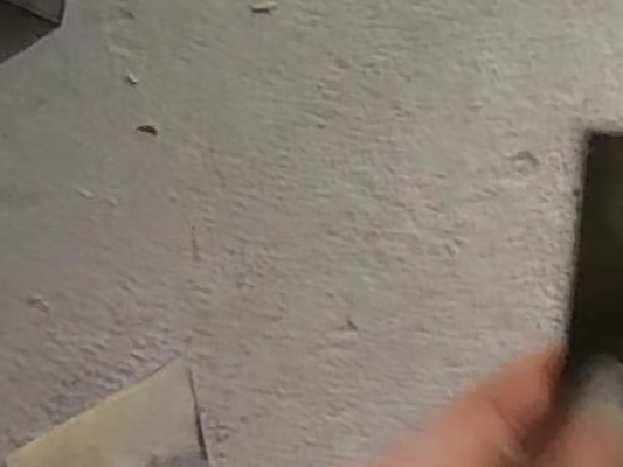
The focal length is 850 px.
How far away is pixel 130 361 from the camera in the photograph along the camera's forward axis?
19.46 inches

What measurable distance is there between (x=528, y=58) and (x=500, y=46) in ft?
0.061

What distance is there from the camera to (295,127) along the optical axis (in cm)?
50.6

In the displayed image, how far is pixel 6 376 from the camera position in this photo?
49.4 cm

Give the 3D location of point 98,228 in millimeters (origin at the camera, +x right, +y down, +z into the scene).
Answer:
(-124, -4, 508)

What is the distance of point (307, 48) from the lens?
51.1cm

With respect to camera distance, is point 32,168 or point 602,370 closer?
point 602,370

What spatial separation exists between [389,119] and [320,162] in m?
0.049

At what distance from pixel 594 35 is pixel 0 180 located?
1.206 feet

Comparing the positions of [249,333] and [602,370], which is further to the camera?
[249,333]

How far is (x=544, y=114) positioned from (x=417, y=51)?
85mm

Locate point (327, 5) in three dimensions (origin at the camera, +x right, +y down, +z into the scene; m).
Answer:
(0.010, -0.141, 0.514)

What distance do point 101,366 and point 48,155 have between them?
0.428 ft

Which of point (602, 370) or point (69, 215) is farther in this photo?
point (69, 215)

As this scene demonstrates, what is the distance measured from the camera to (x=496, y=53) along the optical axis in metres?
0.499

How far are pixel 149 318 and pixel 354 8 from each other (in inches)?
8.73

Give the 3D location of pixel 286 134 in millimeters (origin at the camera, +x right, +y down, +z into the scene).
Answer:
(-14, -59, 506)

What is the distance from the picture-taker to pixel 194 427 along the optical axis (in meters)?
0.484

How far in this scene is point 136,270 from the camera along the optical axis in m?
0.503

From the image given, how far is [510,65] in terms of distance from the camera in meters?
0.496

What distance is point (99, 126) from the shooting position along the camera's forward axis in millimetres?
518
